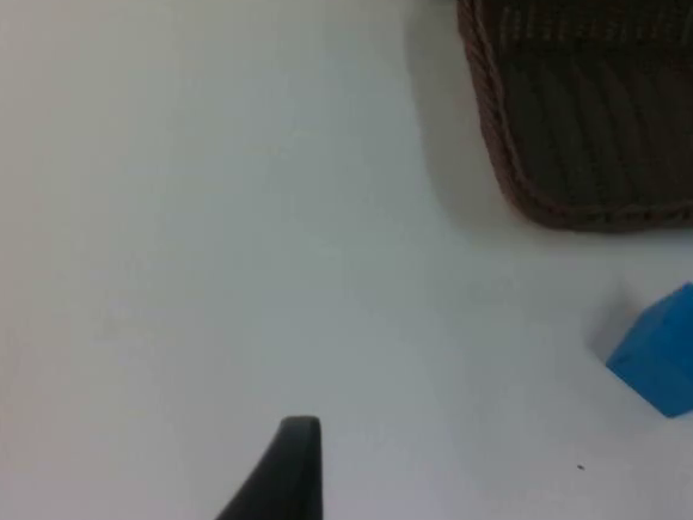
Estimate the camera's range to the surface at [244, 28]. Report lengths in centimetres.
50.3 cm
From the camera, how far is the surface at [313, 158]? Report lengths in centimetres.
46.8 cm
The surface at [668, 283] — depth? Report lengths in centimetres.
47.2 cm
Any idea how far the surface at [569, 332] is from the surface at [313, 158]? Report lengths in centimetres.
19.2 cm
What's the range from the camera to the surface at [527, 381]? Report lengths in centimetres.
42.8 cm
